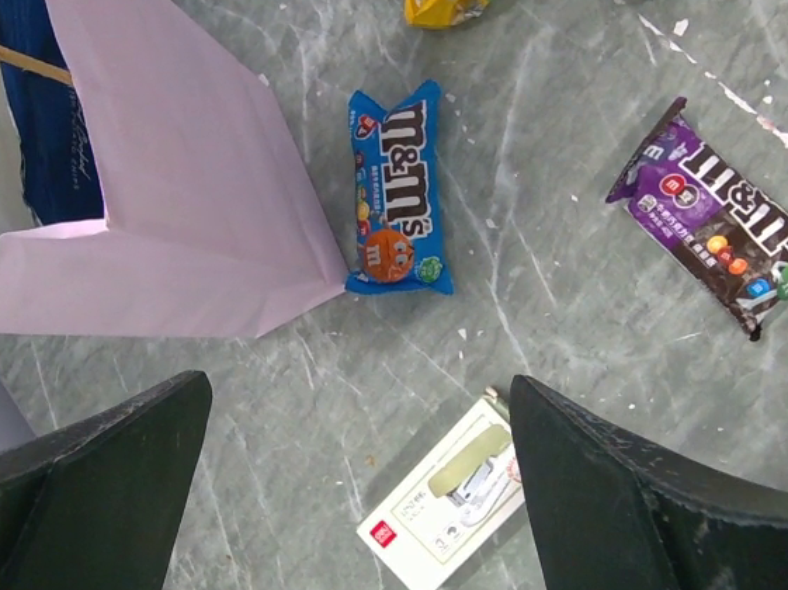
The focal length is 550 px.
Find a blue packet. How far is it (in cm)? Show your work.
Location: (395, 142)
Edge pixels: (399, 104), (399, 290)
Size in pixels = 290 - 104 = 186 px
Actual size ≈ 11.0 cm
Depth = focal length × actual size / size in pixels = 550 × 11.0 / 186 = 32.5 cm
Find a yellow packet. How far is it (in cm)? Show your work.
Location: (434, 3)
Edge pixels: (405, 5), (486, 5)
Size in pixels = 486 - 405 = 81 px
Actual size ≈ 4.9 cm
Depth = focal length × actual size / size in pixels = 550 × 4.9 / 81 = 33.3 cm
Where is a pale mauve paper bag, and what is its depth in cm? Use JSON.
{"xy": [214, 245], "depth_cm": 21.0}
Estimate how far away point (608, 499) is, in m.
0.09
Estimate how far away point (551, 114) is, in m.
0.32
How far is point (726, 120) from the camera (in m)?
0.29
